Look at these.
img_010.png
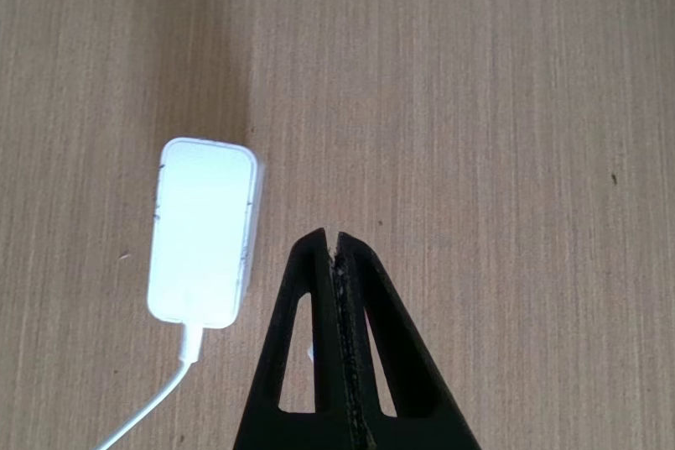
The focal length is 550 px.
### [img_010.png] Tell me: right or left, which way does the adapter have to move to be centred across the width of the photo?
Right.

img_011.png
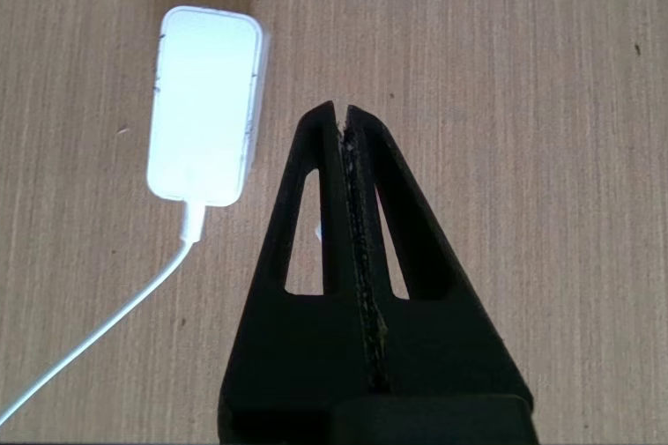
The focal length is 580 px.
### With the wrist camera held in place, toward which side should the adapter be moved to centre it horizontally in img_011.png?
Right.

